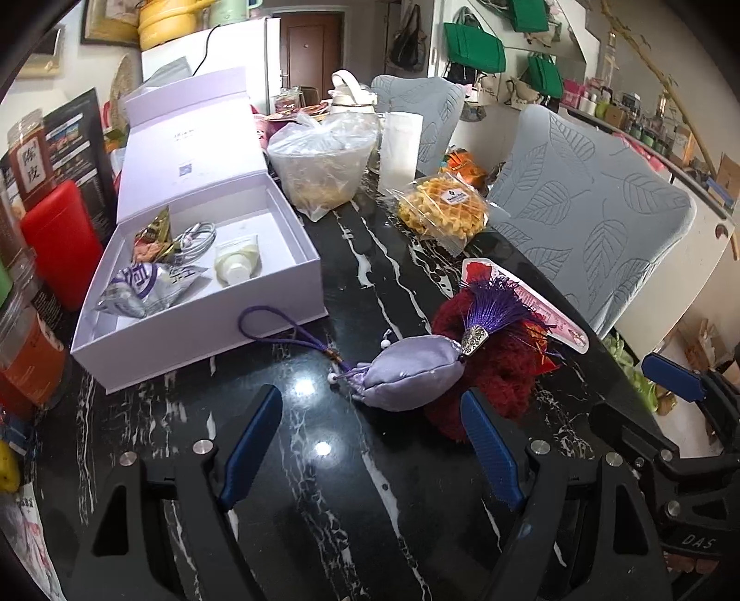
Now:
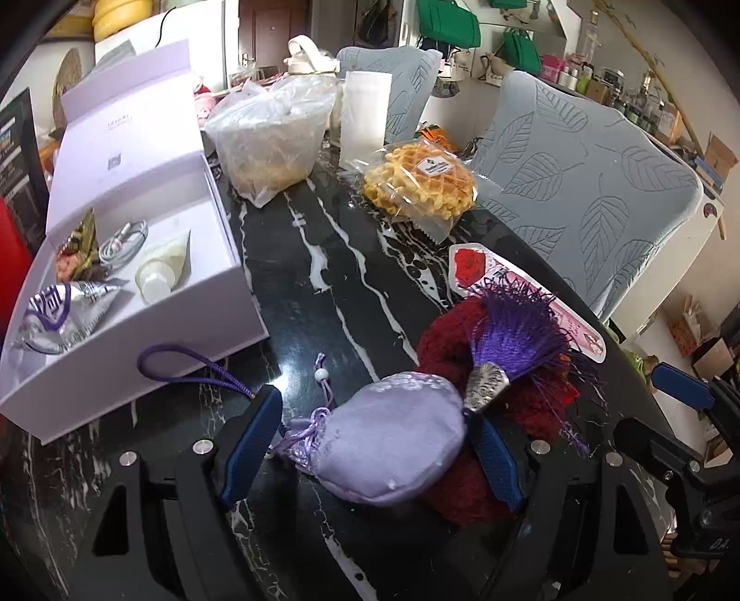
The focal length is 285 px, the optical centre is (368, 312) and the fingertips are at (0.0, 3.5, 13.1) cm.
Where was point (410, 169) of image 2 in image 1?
[435, 199]
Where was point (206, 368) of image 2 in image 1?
[291, 330]
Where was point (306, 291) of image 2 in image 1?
[355, 286]
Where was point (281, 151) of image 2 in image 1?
[334, 178]
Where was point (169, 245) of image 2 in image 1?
[244, 243]
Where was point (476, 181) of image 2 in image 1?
[488, 209]
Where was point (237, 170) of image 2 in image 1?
[296, 190]
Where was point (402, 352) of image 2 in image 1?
[424, 330]
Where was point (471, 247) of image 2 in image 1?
[481, 261]
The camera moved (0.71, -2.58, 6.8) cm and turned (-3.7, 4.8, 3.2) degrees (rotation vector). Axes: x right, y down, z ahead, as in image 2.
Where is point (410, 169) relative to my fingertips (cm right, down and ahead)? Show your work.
Match in image 1: (435, 199)
Lens distortion: too large to triangulate
Depth by eye ≈ 21.7 cm
Right of the camera ≈ 3.5 cm
Down from the camera ≈ -12.1 cm
Offset = (right, down, depth) − fingertips = (3.5, -12.1, 21.7) − (0.0, 3.5, 13.1) = (3.5, -15.6, 8.6) cm
Between the fingers? no
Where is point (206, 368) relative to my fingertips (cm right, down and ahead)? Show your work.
Match in image 1: (291, 330)
Lens distortion: too large to triangulate
Depth by eye ≈ 14.8 cm
Right of the camera ≈ -9.6 cm
Down from the camera ≈ 3.3 cm
Offset = (right, down, depth) − fingertips = (-9.6, 3.3, 14.8) − (0.0, 3.5, 13.1) = (-9.6, -0.2, 1.7) cm
Between the fingers? no
